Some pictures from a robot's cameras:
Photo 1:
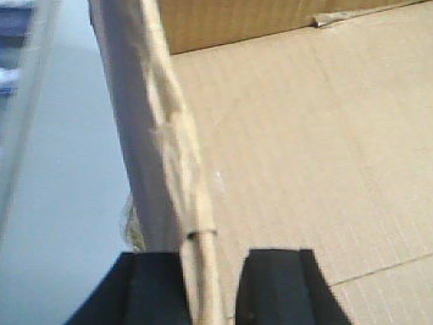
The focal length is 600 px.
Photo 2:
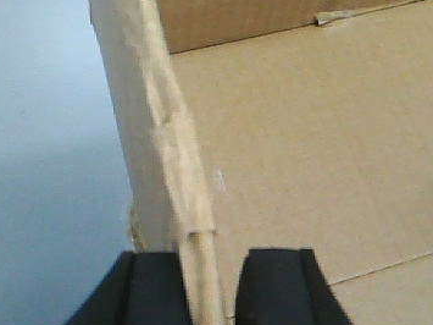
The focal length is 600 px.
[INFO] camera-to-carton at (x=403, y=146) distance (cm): 33
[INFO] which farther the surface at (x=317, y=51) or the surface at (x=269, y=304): surface at (x=317, y=51)
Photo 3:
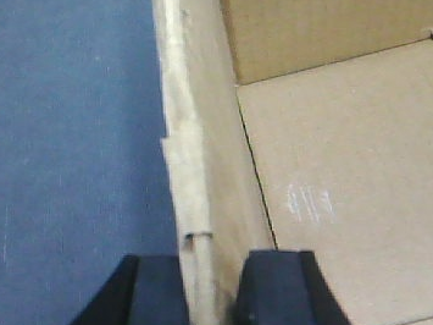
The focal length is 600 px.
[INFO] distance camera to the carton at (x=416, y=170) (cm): 31
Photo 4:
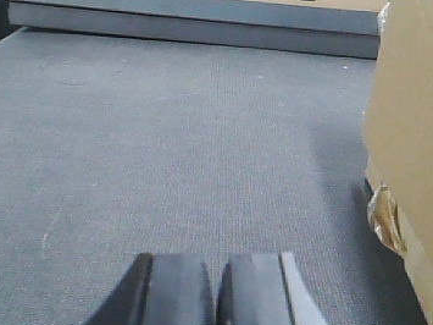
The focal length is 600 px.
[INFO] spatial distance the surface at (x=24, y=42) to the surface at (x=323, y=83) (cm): 44
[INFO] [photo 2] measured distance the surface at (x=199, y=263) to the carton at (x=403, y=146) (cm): 26
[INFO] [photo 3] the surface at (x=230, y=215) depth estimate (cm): 12
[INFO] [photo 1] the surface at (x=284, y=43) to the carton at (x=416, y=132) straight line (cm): 9
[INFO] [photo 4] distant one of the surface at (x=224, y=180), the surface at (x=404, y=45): surface at (x=224, y=180)
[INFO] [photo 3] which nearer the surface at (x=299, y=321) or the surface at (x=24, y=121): surface at (x=299, y=321)
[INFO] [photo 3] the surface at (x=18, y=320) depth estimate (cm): 45
